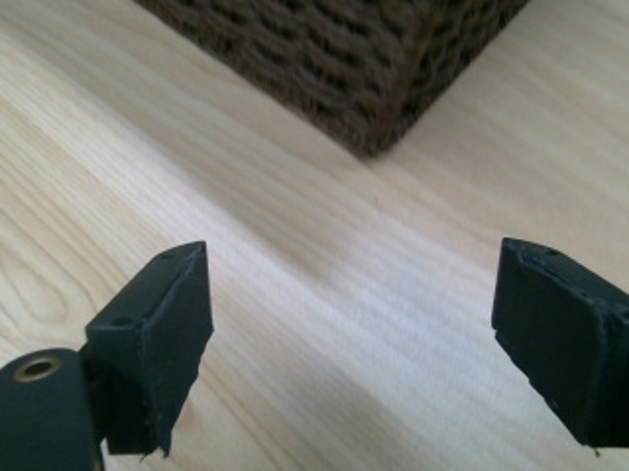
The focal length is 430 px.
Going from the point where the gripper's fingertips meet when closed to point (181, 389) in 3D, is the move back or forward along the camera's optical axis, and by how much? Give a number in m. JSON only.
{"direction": "back", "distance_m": 0.034}

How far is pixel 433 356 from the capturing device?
0.478ft

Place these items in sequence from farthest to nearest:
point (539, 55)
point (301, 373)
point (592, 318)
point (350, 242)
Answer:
1. point (539, 55)
2. point (350, 242)
3. point (301, 373)
4. point (592, 318)

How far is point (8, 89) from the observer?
17.2cm

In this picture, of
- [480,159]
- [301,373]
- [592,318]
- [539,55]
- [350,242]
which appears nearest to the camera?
[592,318]

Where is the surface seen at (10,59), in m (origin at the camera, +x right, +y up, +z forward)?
(-0.128, 0.074, 0.180)

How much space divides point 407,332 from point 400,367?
1.3 centimetres

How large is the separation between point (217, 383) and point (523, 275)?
93 mm

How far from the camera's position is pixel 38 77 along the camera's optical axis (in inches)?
6.98

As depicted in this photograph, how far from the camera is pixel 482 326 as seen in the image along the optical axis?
0.153m

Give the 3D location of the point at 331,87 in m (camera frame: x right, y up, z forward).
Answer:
(0.006, 0.057, 0.165)

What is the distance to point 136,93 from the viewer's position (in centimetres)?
18.1

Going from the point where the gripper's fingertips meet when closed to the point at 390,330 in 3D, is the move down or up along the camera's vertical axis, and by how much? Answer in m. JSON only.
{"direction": "down", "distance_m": 0.024}

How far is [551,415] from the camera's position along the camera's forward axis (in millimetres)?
142

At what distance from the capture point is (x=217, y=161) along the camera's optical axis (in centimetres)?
17.0

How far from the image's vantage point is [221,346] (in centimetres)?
13.6

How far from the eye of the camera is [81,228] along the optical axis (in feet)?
0.487

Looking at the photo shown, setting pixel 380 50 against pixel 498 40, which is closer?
pixel 380 50

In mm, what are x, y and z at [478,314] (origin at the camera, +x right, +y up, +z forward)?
(60, -29, 155)

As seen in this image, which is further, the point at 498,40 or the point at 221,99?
the point at 498,40

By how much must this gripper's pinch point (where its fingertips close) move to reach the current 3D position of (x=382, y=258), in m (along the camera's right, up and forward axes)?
(0.016, 0.000, 0.048)

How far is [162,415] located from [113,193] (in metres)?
0.109

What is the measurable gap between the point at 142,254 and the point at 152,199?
0.023 metres

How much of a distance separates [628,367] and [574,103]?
0.203m

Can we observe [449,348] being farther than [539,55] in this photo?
No

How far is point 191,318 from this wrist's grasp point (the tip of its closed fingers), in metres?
0.045

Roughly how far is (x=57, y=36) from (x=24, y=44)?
0.014 meters
